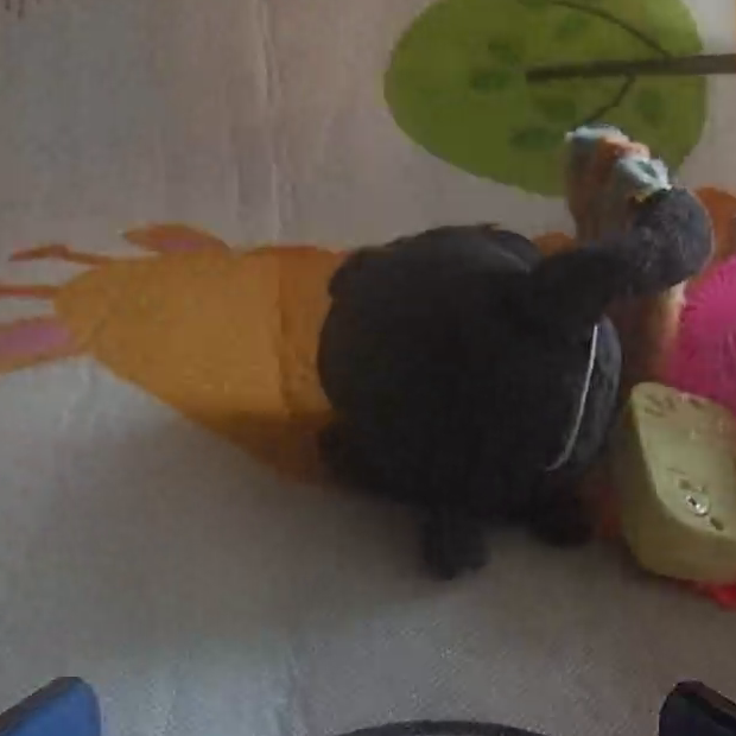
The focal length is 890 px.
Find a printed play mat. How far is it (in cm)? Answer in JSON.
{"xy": [138, 46], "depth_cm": 41.6}
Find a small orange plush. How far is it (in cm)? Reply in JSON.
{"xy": [613, 177], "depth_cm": 22.5}
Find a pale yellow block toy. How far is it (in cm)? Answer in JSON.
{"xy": [696, 486], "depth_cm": 20.7}
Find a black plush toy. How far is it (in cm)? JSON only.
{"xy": [470, 367], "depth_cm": 20.0}
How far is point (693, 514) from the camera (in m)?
0.201
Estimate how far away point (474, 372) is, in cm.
20.0
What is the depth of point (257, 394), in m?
0.273
